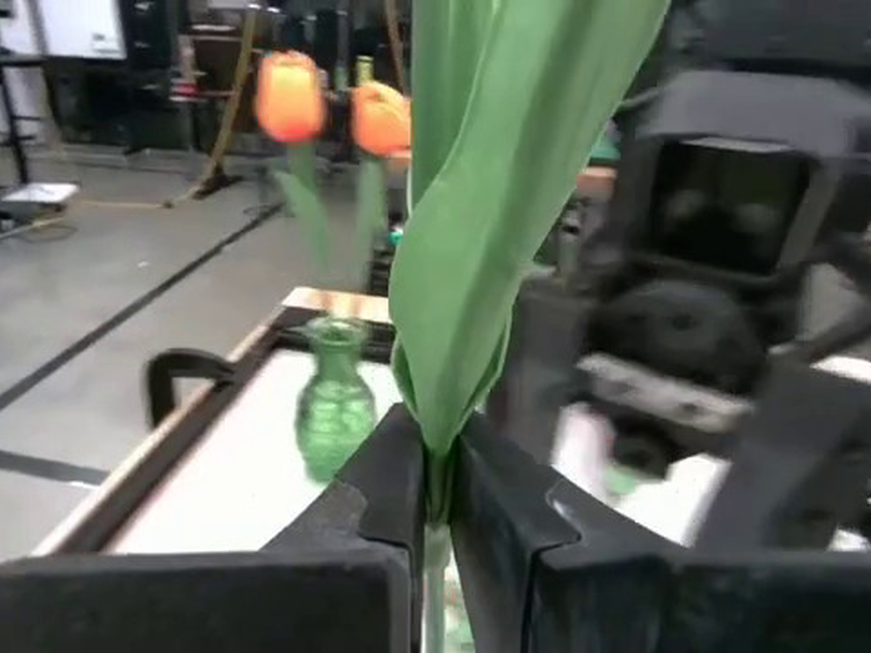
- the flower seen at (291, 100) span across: 3.6 cm.
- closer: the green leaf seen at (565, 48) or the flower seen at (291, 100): The green leaf.
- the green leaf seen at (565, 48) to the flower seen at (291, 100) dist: 26.4 cm.
